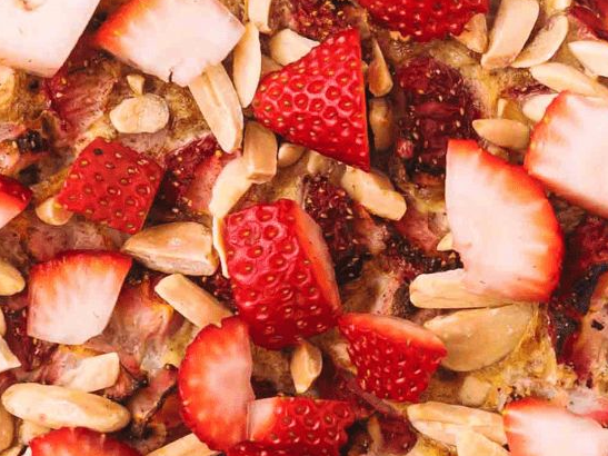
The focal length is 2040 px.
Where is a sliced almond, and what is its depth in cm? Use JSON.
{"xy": [63, 407], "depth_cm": 37.6}
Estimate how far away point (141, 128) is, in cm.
37.4
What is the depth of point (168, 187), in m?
0.377
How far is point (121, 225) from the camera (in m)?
0.371
